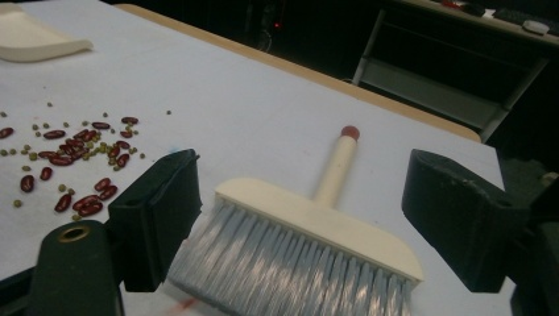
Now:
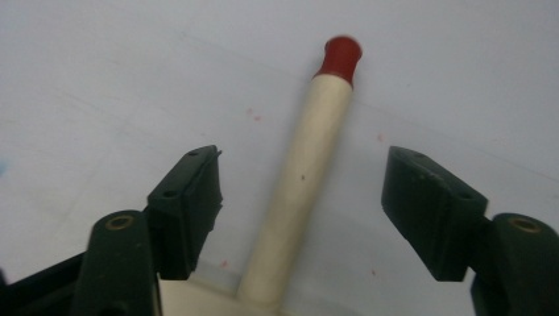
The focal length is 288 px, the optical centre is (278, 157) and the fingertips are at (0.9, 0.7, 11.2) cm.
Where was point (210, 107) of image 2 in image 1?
[282, 144]
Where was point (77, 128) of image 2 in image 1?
[214, 141]
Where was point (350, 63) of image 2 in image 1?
[356, 135]
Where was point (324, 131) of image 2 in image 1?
[347, 153]
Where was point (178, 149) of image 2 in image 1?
[266, 158]
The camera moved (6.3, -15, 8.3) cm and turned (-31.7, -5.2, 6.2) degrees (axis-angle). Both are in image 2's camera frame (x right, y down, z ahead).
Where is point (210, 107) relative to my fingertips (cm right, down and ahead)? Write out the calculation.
Same point in image 1: (282, 144)
Lens distortion: small
Corrected for the turn = (282, 144) rotated by (31.7, 5.2, -6.2) degrees = (301, -42)
Shift in y = -42 - 107 = -149 px
Pixels from centre = -42 - 157 = -199 px
Depth = (focal length · move down - pixels from centre · move ahead) / shift = (288 · (-15) - (-199) · 8.3) / (-149) = (-4320 - (-1651.7)) / (-149) = -2668.3 / (-149) = 17.9 cm
Right of the camera = (x - centre x) · depth / focal length = (210 - 278) · 17.9 / 288 = -4.2 cm
Down from the camera = (y - centre y) · depth / focal length = (107 - 157) · 17.9 / 288 = -3.1 cm
From the fingertips = (right, down, depth) - fingertips = (-4.2, -3.1, 17.9) - (0.9, 0.7, 11.2) = (-5.1, -3.8, 6.7) cm
Between the fingers? no
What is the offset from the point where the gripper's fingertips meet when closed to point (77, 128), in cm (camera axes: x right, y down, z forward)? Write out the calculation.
Same point in image 1: (214, 141)
Lens distortion: small
Corrected for the turn = (214, 141) rotated by (31.7, 5.2, -6.2) degrees = (220, -33)
Shift in y = -33 - 128 = -161 px
Pixels from centre = -33 - 157 = -190 px
Depth = (focal length · move down - pixels from centre · move ahead) / shift = (288 · (-15) - (-190) · 8.3) / (-161) = (-4320 - (-1577)) / (-161) = -2743 / (-161) = 17.0 cm
Right of the camera ≈ -12.1 cm
Down from the camera ≈ -1.8 cm
From the fingertips = (right, down, depth) - fingertips = (-12.1, -1.8, 17.0) - (0.9, 0.7, 11.2) = (-13.0, -2.5, 5.8) cm
Between the fingers? no
